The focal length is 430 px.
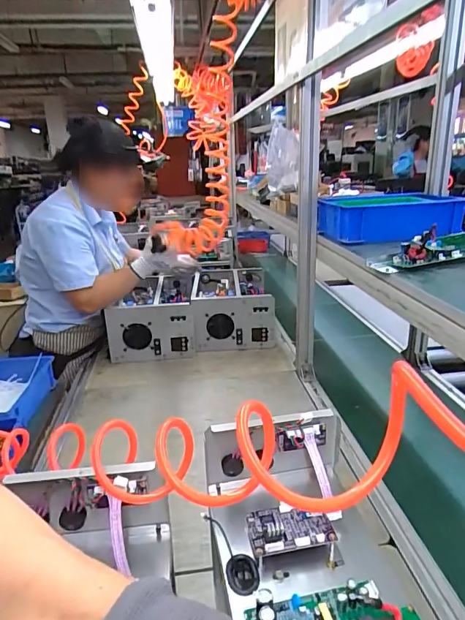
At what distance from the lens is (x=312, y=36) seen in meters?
0.865

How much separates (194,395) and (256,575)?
0.716 metres

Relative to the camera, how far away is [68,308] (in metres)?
1.285

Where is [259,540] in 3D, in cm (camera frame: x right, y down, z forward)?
(3.0, 25.3, 47.1)

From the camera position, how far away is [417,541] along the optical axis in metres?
0.685

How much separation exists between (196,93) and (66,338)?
1.265 meters

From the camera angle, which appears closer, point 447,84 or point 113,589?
point 113,589

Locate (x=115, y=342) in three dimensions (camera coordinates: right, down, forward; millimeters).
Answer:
(-362, 100, 1322)

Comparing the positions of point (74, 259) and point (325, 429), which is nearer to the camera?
point (325, 429)

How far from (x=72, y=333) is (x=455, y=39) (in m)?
1.256

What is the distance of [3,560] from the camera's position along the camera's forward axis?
10.59 inches

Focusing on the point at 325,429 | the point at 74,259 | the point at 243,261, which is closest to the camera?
the point at 325,429

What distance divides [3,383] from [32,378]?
0.372ft

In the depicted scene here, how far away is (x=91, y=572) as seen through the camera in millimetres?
260

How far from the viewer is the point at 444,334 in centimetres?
58.0

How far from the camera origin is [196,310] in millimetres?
1315

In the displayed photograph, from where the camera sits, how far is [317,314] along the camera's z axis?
1723 millimetres

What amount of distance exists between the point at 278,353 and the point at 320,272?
79.9 cm

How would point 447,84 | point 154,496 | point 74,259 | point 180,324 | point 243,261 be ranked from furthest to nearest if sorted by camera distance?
point 243,261 → point 180,324 → point 74,259 → point 447,84 → point 154,496

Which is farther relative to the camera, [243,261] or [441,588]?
[243,261]

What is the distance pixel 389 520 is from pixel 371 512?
0.031m

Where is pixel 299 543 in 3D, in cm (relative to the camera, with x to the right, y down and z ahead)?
(7.3, 25.6, 47.0)

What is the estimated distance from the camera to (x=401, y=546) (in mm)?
682
